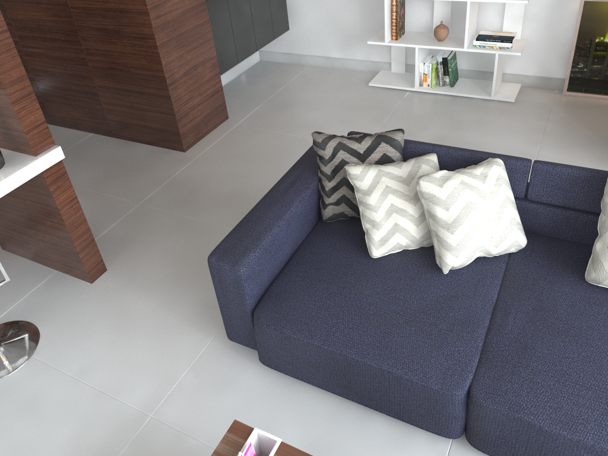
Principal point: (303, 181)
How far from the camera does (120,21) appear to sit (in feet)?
11.0

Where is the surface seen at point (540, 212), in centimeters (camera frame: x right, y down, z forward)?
(98, 13, 217)

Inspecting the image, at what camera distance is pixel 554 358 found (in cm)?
170

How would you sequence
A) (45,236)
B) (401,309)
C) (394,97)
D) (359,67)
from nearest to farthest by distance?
1. (401,309)
2. (45,236)
3. (394,97)
4. (359,67)

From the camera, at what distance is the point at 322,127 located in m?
3.85

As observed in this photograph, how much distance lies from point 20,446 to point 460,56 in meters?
3.78

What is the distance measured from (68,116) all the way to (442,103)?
116 inches

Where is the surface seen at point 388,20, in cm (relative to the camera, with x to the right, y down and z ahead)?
(64, -123, 401)

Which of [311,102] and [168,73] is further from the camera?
[311,102]

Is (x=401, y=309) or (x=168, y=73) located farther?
(x=168, y=73)

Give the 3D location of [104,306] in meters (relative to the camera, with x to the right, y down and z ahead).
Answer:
(-0.97, 0.61, 2.54)

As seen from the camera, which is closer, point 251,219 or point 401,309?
point 401,309

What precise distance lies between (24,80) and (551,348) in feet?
7.31

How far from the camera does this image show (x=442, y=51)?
13.5 ft

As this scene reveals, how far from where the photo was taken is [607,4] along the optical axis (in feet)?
11.6

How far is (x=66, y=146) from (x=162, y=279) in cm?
188

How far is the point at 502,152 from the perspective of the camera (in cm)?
333

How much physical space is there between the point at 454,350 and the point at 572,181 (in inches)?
33.4

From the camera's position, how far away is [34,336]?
241 cm

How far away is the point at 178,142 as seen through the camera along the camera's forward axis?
3709 millimetres

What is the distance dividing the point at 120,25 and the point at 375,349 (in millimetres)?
2635

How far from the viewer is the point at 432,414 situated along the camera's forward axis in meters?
1.76

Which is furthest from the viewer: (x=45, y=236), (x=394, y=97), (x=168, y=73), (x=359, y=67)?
(x=359, y=67)
